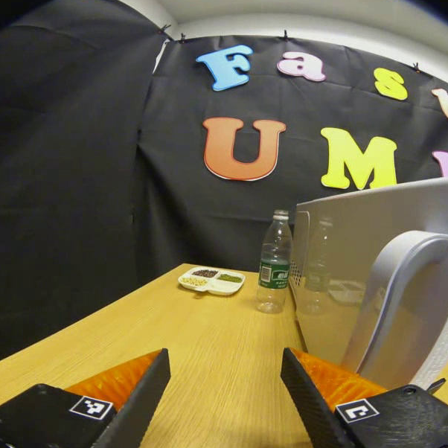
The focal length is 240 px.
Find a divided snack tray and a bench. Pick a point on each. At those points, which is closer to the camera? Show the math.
Divided snack tray: pixel (211, 280), depth: about 56.8 cm
Bench: pixel (178, 336), depth: about 32.4 cm
Compare the depths: 32.4 < 56.8
Closer to the camera: bench
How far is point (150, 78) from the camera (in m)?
0.670
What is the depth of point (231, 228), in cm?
80.1
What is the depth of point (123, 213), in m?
0.730
